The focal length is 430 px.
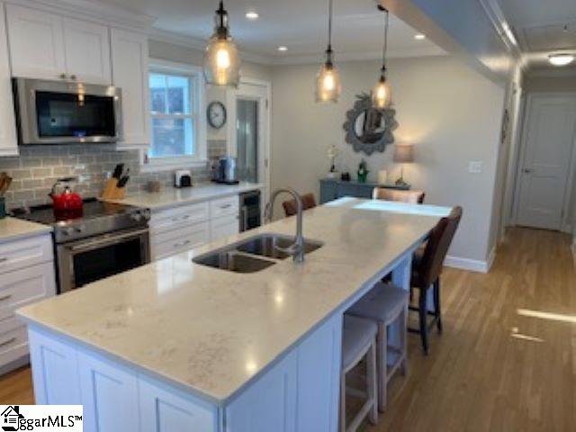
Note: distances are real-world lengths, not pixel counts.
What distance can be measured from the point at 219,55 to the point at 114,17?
193cm

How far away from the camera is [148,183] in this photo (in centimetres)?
430

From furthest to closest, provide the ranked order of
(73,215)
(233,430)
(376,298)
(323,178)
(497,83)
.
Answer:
(323,178) → (497,83) → (73,215) → (376,298) → (233,430)

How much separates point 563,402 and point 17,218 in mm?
3698

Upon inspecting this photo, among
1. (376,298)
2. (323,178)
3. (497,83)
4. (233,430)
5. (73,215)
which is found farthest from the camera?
(323,178)

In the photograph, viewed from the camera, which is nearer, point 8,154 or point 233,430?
point 233,430

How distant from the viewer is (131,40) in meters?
3.60

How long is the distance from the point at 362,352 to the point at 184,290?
0.90m

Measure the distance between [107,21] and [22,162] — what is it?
4.14 feet

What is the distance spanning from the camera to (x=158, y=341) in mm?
1339

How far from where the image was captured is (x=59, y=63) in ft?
10.1

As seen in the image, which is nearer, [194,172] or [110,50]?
[110,50]

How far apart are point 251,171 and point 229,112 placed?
962 mm

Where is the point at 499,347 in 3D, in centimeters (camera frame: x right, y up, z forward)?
(157, -98, 323)

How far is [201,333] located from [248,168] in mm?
4646

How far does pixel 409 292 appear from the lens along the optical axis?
313cm

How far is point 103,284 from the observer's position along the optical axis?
1.82m

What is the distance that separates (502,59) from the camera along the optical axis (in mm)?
4074

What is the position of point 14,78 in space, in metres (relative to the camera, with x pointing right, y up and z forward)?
(-1.77, 0.89, 2.82)

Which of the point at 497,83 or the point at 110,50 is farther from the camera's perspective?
the point at 497,83

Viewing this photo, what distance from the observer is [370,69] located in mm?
5285

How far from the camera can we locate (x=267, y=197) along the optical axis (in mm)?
6273

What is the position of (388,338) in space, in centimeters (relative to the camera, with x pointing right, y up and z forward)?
(68, -83, 293)
